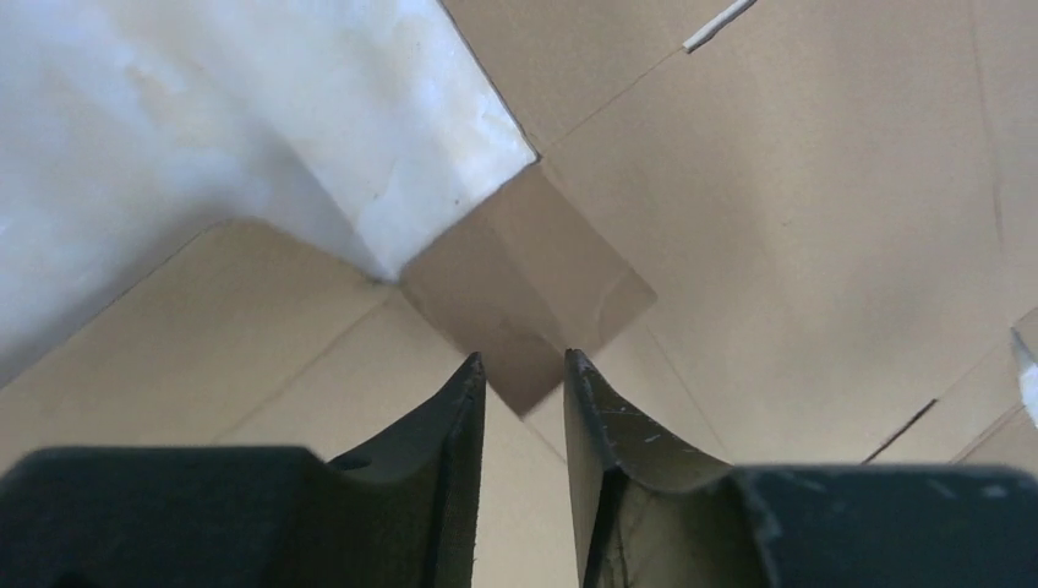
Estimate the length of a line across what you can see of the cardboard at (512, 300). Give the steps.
True size ≈ 6.1 cm
Edges: (460, 347), (592, 228)
Size in pixels = sqrt((592 - 460)^2 + (347 - 228)^2) = 178 px
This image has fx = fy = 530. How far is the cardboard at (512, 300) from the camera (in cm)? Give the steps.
Depth = focal length * true size / size in pixels = 530 * 6.1 / 178 = 18.2 cm
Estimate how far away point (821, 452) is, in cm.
27.6
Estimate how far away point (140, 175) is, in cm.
13.3
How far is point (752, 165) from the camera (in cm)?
19.9
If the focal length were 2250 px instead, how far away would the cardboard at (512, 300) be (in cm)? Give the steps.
Depth = focal length * true size / size in pixels = 2250 * 6.1 / 178 = 77.1 cm
